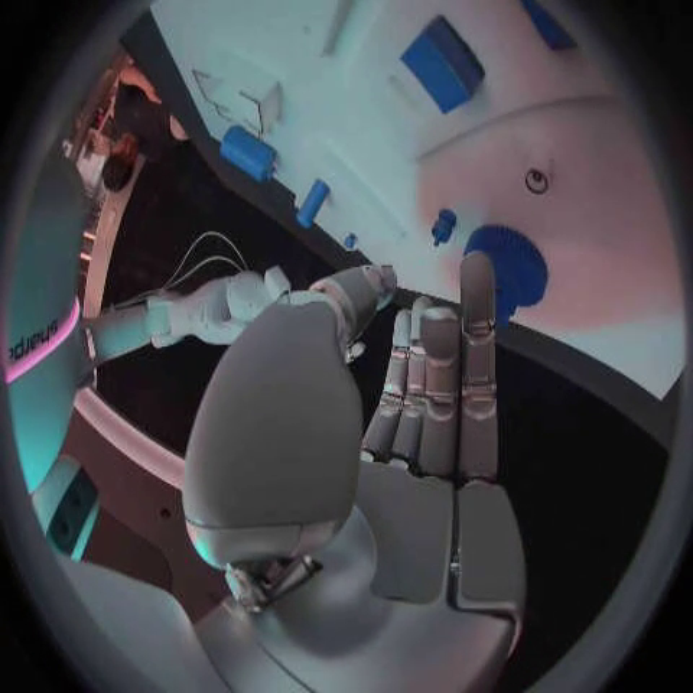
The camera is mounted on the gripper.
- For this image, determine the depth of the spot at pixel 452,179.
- Around 8.5 cm
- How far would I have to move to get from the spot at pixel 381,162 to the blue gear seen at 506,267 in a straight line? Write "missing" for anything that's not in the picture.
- Around 9.5 cm
